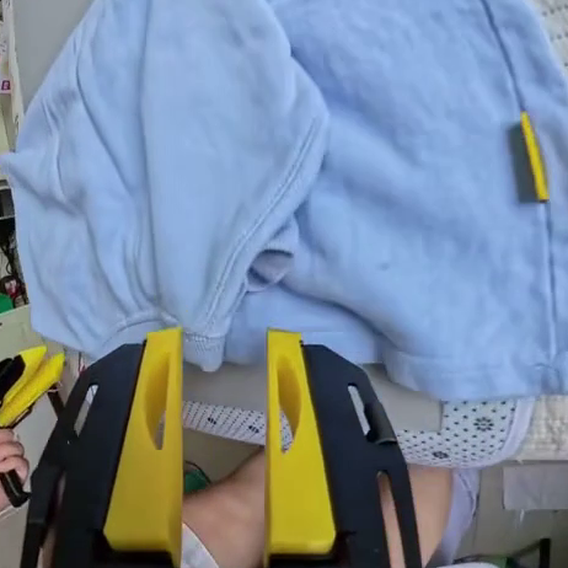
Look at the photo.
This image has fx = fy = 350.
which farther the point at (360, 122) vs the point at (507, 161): the point at (360, 122)
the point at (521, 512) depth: 0.757 meters
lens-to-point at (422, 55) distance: 0.181 meters
